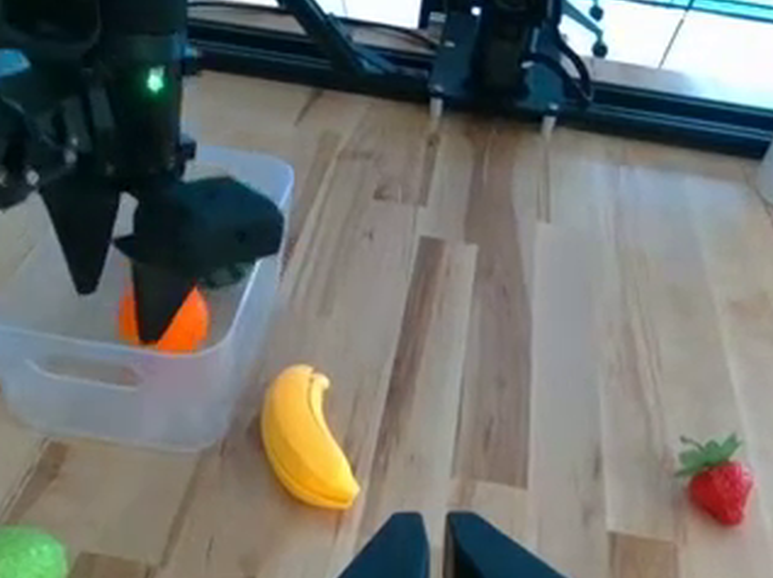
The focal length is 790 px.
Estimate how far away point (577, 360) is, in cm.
52.1
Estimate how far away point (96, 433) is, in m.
0.44
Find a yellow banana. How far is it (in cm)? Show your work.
Location: (307, 435)
Opposite edges: (266, 452), (332, 434)
Apparent size = sqrt((332 - 266)^2 + (452 - 434)^2) = 68 px
Actual size: about 3.6 cm
Depth = focal length * actual size / apparent size = 790 * 3.6 / 68 = 41.8 cm
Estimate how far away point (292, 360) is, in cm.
49.4
